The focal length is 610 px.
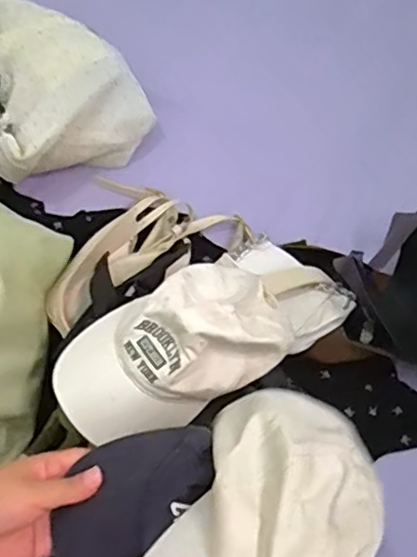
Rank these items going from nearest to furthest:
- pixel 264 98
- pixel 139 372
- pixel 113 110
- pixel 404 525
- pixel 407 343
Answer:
pixel 139 372, pixel 404 525, pixel 407 343, pixel 113 110, pixel 264 98

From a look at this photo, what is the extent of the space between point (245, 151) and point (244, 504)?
721 mm

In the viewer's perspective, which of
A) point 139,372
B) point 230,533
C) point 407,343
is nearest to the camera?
point 230,533

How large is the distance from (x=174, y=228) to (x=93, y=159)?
191 mm

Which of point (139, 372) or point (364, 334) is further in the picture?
point (364, 334)

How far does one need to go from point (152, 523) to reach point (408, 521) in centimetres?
43.9

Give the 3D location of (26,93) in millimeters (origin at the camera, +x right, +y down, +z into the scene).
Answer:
(-267, -275, 940)

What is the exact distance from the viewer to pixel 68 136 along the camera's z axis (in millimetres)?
914

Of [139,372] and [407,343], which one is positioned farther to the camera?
[407,343]

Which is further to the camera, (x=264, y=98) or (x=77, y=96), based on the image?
(x=264, y=98)

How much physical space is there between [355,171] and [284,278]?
12.12 inches

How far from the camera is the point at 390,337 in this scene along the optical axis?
2.729 feet

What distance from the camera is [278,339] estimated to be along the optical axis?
66.2 centimetres

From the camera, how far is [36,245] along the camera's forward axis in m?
0.814

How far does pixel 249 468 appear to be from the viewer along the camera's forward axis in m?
0.428

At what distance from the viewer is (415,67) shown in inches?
43.87

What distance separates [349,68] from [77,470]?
892 millimetres

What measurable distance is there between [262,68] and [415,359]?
1.888ft

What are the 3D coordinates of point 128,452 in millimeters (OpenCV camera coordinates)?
(-60, 132, 468)

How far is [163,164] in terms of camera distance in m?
1.020

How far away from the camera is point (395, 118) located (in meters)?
1.063

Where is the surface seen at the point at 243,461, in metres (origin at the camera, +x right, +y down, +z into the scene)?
(0.025, 0.130, 0.430)

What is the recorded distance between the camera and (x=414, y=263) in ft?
2.806
